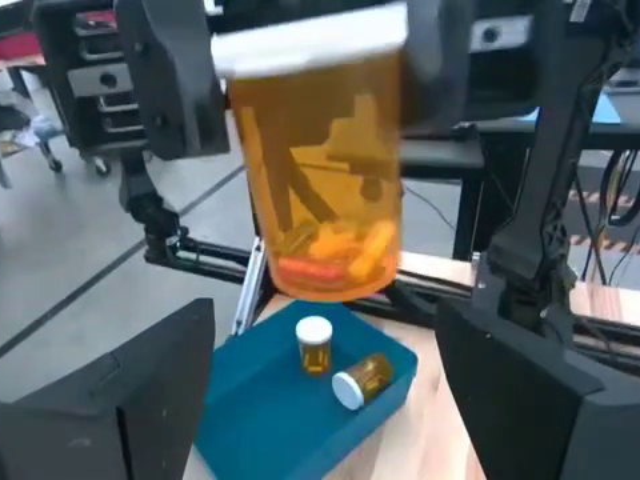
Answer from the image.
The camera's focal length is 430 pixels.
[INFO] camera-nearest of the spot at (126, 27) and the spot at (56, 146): The spot at (126, 27)
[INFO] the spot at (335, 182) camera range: 3.9 inches
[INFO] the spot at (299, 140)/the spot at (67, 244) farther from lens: The spot at (67, 244)
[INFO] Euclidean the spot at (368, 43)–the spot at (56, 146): 179.7 inches
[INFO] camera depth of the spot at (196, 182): 127.2 inches
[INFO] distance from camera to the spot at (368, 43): 3.4 inches
